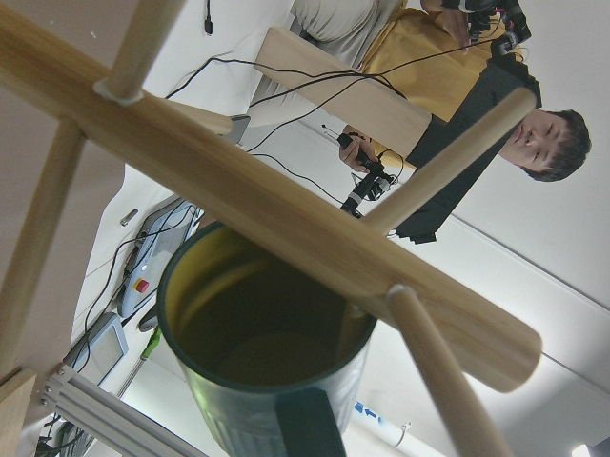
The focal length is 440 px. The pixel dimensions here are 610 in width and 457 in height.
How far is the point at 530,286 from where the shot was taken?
240.5 centimetres

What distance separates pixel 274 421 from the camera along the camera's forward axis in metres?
0.14

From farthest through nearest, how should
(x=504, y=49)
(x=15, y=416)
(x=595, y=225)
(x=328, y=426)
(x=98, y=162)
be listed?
1. (x=595, y=225)
2. (x=504, y=49)
3. (x=15, y=416)
4. (x=98, y=162)
5. (x=328, y=426)

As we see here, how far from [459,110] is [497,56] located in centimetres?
13.6

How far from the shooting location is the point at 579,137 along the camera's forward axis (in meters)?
1.20

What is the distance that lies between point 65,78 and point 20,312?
0.08m

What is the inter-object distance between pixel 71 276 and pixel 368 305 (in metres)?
0.45

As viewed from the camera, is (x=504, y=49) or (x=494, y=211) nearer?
(x=504, y=49)

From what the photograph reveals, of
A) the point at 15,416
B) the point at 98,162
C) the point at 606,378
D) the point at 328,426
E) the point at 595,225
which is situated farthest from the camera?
the point at 606,378

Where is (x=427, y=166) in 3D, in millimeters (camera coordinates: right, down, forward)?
(45, -24, 162)

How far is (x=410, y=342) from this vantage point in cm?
12.2

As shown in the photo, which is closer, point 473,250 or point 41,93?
point 41,93

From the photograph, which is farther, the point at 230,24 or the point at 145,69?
the point at 230,24

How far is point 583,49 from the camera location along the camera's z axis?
1.89 m

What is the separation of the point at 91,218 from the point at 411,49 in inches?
45.37

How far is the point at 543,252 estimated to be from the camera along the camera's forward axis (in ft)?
7.58

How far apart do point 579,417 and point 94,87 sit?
3231 millimetres

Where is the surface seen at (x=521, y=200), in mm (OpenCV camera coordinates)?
(1092, -155, 2238)

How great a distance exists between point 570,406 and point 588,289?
2.596 ft

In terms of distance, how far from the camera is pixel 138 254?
911 mm

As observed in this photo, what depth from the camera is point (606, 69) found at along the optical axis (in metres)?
1.90

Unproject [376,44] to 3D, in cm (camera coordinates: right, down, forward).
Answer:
(21.2, -56.3, 133.3)

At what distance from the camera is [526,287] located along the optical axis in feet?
7.92
